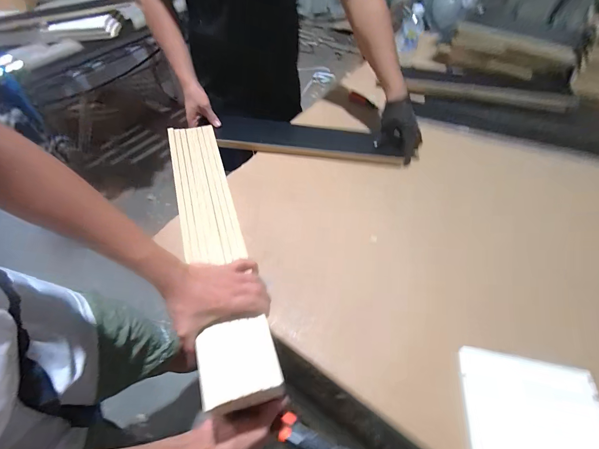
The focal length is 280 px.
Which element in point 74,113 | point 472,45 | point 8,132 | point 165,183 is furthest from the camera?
point 74,113

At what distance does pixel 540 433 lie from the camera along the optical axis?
40.9 centimetres

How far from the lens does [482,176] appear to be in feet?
2.746

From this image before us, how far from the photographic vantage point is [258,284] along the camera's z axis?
1.326ft

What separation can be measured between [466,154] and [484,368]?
0.611 metres

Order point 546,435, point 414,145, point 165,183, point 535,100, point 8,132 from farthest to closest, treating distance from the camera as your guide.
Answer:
point 165,183
point 535,100
point 414,145
point 546,435
point 8,132

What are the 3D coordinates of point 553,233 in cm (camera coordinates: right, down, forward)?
(66.3, 2.3, 77.1)

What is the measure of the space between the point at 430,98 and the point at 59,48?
1.380 m

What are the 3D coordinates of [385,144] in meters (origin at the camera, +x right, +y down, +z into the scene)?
(0.248, -0.236, 0.843)

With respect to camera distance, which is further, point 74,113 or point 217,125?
point 74,113

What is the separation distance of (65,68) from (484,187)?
2092 millimetres

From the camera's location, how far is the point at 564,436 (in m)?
0.407

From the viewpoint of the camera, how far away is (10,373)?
276 mm

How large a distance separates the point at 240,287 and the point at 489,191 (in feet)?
2.547

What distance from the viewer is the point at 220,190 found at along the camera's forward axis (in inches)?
22.07

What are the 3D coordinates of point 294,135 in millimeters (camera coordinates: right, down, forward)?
(-19, -271, 869)

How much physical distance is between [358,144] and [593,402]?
27.75 inches

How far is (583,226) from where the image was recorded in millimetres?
756

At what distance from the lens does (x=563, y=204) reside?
2.603 ft

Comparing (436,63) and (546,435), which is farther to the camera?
(436,63)

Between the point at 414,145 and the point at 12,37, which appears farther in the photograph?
the point at 12,37

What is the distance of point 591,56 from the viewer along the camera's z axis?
970 millimetres

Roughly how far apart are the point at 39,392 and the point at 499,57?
59.50 inches
